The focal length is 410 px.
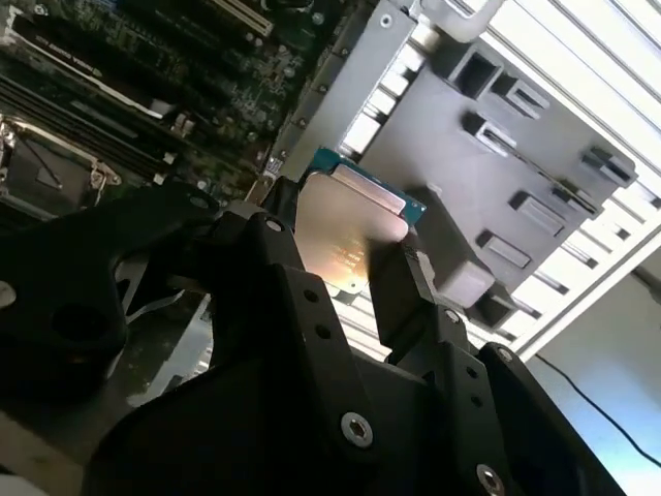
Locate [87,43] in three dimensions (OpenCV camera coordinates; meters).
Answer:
(-0.177, -0.149, 0.295)

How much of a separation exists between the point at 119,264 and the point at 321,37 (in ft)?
0.885

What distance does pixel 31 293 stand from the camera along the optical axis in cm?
6.2

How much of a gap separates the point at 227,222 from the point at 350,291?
64 mm

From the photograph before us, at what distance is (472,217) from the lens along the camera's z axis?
386 mm

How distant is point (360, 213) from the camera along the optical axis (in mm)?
140

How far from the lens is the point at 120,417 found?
0.202 ft

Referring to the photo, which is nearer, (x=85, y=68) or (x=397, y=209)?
(x=397, y=209)

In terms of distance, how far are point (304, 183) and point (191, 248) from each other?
50 mm

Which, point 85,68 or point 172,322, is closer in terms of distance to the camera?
point 85,68

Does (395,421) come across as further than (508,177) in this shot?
No

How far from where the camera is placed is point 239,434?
63 millimetres

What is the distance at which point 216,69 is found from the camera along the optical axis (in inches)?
11.98

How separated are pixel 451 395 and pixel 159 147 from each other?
310mm

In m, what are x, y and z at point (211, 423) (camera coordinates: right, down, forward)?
(-0.018, 0.027, 0.063)

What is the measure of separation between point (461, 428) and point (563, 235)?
38.3 cm

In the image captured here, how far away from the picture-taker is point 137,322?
0.401 meters

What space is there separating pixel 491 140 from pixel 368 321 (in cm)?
22.8

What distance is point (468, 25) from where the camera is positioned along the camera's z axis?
7.44 inches

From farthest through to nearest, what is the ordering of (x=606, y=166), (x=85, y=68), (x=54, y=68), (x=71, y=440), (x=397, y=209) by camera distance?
(x=606, y=166) > (x=54, y=68) > (x=85, y=68) > (x=397, y=209) > (x=71, y=440)

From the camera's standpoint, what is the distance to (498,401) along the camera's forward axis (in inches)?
4.08

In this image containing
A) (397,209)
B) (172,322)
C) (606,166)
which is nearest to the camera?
(397,209)

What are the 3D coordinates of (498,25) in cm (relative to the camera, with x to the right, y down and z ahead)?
(13.1, -17.2, 31.4)
